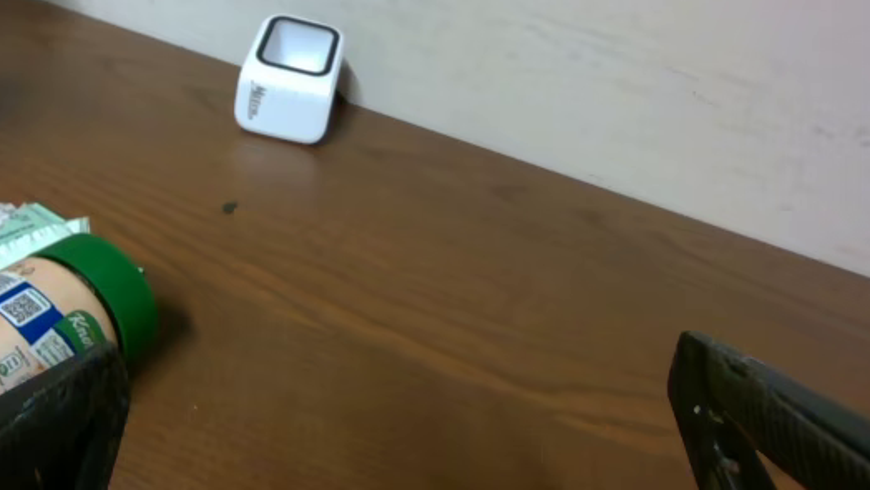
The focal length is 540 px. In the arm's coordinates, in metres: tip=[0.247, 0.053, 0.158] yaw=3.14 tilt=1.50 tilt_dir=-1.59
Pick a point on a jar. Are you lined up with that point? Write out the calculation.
Jar: pixel (67, 301)
Going straight down, the gripper lands: below the picture
Error right in the picture ≈ -0.115 m
Error up in the picture ≈ 0.105 m
Picture right, in the arm's axes = (cos(yaw), sin(yaw)) = (cos(3.14), sin(3.14)) = (-1.000, 0.002)
Picture up, in the arm's axes = (-sin(yaw), cos(yaw)) = (-0.002, -1.000)
Move = error right · picture right + error up · picture up = -0.115 · (-1.000, 0.002) + 0.105 · (-0.002, -1.000) = (0.115, -0.105) m
Target = tip + move = (0.247, 0.053) + (0.115, -0.105) = (0.362, -0.052) m
Length of the move = √(0.115² + (-0.105)²) = 0.156 m
Lined up (within 0.02 m)? 0.156 ≥ 0.02, so no
